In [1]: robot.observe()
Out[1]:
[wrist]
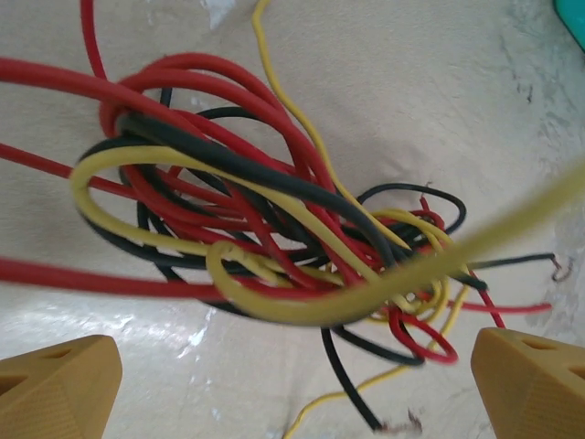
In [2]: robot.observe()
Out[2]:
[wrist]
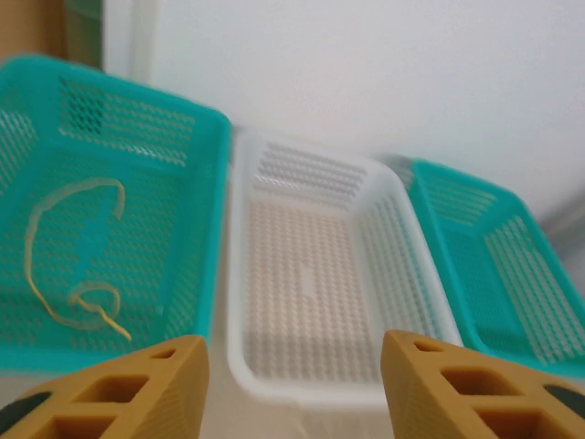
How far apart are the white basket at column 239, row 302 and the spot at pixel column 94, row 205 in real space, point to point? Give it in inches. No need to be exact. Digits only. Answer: 10
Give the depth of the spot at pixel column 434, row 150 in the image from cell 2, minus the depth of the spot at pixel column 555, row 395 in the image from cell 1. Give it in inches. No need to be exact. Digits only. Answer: 23
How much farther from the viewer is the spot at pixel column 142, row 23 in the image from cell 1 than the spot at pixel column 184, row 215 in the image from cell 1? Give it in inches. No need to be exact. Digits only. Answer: 1
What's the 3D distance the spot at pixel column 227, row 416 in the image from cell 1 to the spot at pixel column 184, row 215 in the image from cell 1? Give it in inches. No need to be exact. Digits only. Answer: 5
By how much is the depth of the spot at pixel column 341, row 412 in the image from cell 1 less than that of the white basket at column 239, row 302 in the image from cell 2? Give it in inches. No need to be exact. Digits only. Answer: 4
